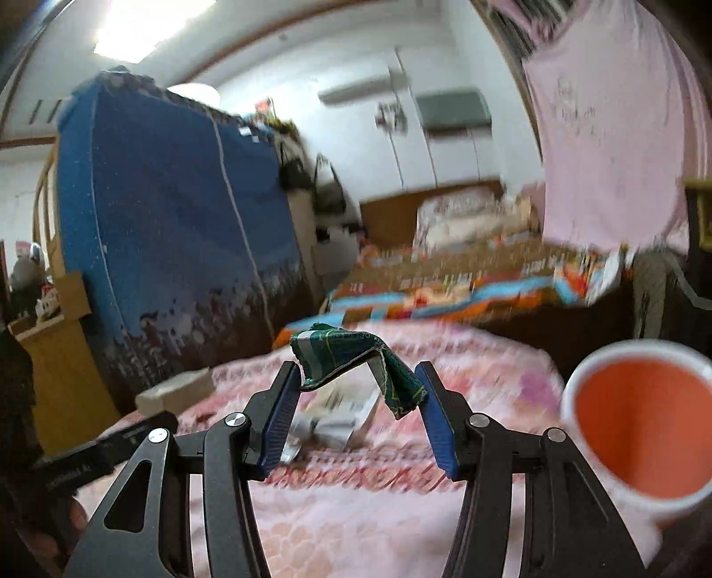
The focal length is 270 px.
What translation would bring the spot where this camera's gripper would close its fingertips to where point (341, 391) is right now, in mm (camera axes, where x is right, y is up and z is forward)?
(-12, -58, 133)

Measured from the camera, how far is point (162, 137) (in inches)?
30.78

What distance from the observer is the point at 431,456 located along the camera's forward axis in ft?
0.532

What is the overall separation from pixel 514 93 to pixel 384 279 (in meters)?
1.786

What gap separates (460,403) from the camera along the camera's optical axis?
0.270 feet

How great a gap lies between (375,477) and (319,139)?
9.517 feet

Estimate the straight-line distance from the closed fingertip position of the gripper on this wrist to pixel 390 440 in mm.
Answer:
108

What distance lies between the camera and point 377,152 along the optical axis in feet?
7.871

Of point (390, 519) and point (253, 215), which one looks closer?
point (390, 519)

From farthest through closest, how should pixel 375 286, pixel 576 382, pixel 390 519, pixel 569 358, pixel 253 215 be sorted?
pixel 253 215 → pixel 375 286 → pixel 569 358 → pixel 576 382 → pixel 390 519

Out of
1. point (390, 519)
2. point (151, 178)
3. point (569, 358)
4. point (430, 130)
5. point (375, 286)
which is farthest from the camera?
point (430, 130)

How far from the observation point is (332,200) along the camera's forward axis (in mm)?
2523

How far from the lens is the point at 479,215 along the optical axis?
183.8 cm

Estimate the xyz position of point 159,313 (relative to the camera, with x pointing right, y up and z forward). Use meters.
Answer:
(-0.651, -0.055, 0.755)

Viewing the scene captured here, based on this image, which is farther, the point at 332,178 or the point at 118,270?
the point at 332,178

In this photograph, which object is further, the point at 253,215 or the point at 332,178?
the point at 332,178

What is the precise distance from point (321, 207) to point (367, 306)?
191.9 cm

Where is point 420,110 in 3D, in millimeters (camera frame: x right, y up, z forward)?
(647, 1783, 2123)

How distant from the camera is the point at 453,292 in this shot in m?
0.915

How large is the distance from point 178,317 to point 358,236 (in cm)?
177.7

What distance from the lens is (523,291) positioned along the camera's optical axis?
0.653 metres

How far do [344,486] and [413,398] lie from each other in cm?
11.1

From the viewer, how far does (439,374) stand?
0.863 ft

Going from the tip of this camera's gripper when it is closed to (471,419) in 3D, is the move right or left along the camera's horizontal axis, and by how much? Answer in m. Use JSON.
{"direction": "right", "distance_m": 0.035}

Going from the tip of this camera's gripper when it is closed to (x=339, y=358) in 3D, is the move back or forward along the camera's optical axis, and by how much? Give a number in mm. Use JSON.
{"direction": "back", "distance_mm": 24}

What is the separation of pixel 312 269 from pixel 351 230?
1.764ft

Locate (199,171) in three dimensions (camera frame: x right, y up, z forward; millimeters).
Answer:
(-695, 567, 1008)
